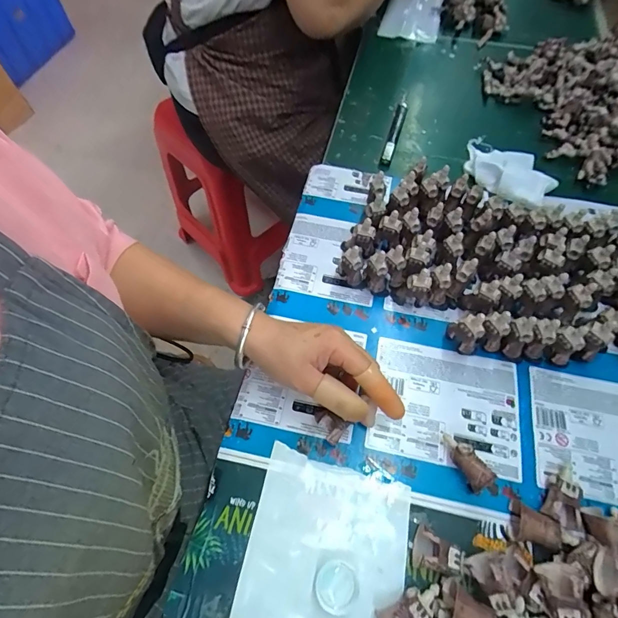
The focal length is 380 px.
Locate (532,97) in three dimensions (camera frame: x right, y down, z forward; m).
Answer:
(0.318, -0.301, 0.537)

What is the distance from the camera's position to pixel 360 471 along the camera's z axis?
1.062ft

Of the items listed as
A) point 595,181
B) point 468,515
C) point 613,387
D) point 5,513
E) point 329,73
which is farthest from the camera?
point 329,73

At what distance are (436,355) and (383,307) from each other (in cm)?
7.3

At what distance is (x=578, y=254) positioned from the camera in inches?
14.87

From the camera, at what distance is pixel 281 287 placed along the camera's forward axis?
41.0 centimetres

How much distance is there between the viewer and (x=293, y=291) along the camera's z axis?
406 millimetres

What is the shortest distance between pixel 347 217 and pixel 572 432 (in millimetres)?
317

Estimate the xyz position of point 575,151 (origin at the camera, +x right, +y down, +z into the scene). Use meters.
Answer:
(0.341, -0.201, 0.482)

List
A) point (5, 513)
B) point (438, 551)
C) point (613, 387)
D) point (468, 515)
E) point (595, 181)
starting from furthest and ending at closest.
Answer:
point (595, 181) > point (613, 387) > point (468, 515) > point (438, 551) > point (5, 513)

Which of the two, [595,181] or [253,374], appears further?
[595,181]

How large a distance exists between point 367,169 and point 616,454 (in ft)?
1.304

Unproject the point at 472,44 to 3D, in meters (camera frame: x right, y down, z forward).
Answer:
(0.272, -0.438, 0.625)

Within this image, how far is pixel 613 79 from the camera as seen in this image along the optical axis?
1.568ft

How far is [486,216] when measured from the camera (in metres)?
0.393

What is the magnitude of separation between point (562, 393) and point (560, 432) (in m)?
0.039

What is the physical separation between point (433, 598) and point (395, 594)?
27mm

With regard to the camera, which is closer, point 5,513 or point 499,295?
point 5,513

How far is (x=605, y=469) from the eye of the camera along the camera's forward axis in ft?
1.062

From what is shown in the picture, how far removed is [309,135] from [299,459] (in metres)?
0.627

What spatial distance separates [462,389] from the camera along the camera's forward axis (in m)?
0.358

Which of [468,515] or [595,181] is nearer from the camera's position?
[468,515]

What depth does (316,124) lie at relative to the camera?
2.383 feet
